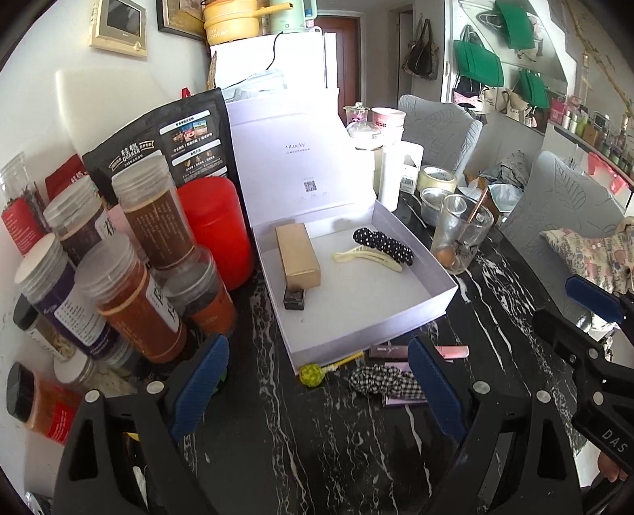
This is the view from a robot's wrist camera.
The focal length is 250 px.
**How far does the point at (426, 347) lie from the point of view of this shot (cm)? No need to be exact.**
~10 centimetres

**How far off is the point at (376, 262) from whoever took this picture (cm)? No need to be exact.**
~39 centimetres

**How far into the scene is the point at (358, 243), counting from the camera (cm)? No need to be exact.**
~39 centimetres

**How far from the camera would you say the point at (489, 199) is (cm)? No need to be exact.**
~155 centimetres

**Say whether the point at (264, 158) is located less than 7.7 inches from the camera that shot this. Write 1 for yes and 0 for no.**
0

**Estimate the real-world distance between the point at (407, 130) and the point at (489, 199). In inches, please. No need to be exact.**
~48 inches

